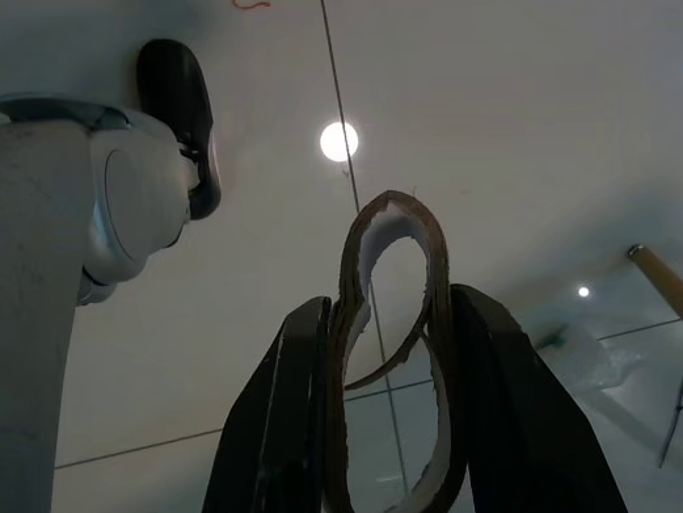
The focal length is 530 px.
Operator: Report the depth value at the spot at pixel (393, 30). I need it in centimeters.
Robot: 60.0
Operator: Say which is nearer to the lens: the spot at pixel (370, 234) or the spot at pixel (355, 171).
Robot: spot at pixel (370, 234)
Operator: Hey, which is nearer the camera, the spot at pixel (603, 466) or the spot at pixel (95, 200)?
Robot: spot at pixel (603, 466)
Operator: Estimate the distance between the camera and the spot at pixel (369, 222). I need it in centimeters.
Robot: 10.5
Operator: Compute the depth of the spot at pixel (299, 87) in camera coordinates. I need it in centimeters.
Robot: 60.6
Operator: Estimate the distance that separates the spot at pixel (369, 222) and the spot at pixel (393, 30). I need it in centimeters.
Robot: 55.9
Operator: I want to know how far the spot at pixel (370, 234) is from the spot at pixel (355, 171). I need it in centimeters.
Robot: 54.7
